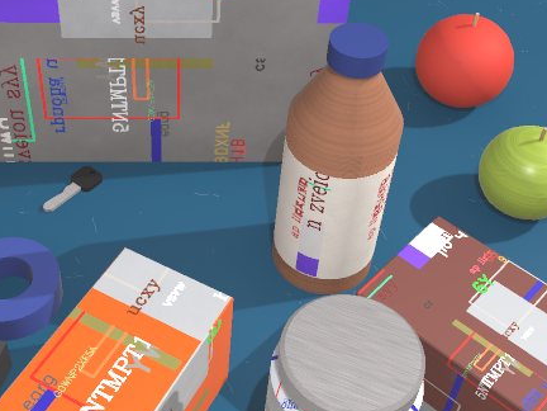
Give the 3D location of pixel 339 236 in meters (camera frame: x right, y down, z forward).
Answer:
(0.038, 0.018, 0.522)

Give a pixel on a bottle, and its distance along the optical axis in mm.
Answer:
(337, 165), 481 mm

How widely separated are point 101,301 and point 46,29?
7.34 inches

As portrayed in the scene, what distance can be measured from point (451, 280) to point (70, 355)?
0.671 ft

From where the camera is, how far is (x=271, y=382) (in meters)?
0.401

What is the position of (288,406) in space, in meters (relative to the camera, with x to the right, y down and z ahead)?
(0.006, 0.086, 0.392)

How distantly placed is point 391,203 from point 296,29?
14.1 centimetres

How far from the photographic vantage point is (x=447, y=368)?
1.519 feet

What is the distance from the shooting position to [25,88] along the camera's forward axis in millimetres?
570

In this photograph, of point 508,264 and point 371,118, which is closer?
point 371,118

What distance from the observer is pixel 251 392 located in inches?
20.06

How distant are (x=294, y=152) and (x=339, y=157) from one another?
30 mm

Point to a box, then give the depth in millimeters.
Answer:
[106, 1], 527 millimeters

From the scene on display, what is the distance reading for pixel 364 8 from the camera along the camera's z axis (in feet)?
2.542

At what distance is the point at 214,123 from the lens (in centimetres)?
60.6

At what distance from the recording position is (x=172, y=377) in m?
0.424

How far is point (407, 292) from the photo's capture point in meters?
0.483
